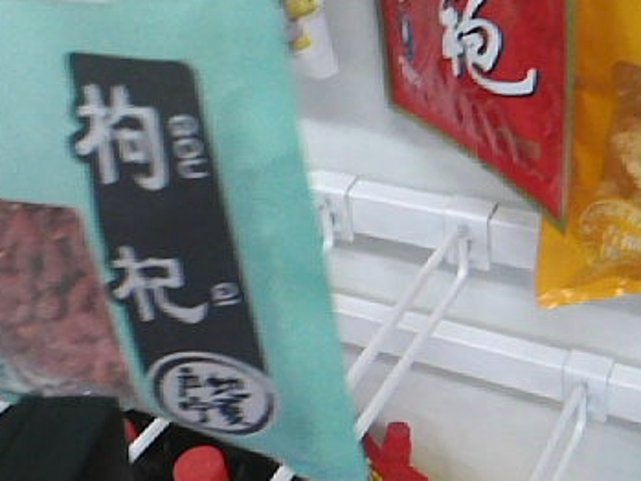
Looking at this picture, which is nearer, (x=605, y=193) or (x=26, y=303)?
(x=26, y=303)

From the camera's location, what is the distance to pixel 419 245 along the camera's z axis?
1.680 ft

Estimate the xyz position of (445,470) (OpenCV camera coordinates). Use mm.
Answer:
(93, 173, 678)

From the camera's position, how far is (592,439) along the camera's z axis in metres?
0.58

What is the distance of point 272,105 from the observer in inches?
6.70

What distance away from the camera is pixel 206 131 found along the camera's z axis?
0.18 m

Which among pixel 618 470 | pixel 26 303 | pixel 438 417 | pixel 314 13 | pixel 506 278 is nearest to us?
pixel 26 303

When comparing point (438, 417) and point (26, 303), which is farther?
point (438, 417)

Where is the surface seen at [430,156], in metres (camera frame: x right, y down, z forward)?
(0.061, -0.046, 0.497)

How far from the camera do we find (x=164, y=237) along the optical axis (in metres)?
0.20

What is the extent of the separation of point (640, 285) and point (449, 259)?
0.12m

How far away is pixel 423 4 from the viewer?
39.0cm

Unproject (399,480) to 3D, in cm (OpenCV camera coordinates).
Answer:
(5.7, 17.2, 65.1)

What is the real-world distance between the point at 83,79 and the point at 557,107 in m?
0.21

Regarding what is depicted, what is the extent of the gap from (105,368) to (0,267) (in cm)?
3.5

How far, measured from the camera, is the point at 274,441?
0.756ft

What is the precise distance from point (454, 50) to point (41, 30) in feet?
0.75

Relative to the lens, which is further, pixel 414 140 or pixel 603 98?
pixel 414 140

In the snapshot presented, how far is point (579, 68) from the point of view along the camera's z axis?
34.3cm

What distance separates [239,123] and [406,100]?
291 mm

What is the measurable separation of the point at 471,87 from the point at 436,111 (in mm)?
50

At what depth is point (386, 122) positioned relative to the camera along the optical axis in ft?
1.64

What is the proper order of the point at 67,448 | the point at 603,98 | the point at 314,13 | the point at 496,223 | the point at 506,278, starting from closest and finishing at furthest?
1. the point at 67,448
2. the point at 603,98
3. the point at 314,13
4. the point at 496,223
5. the point at 506,278
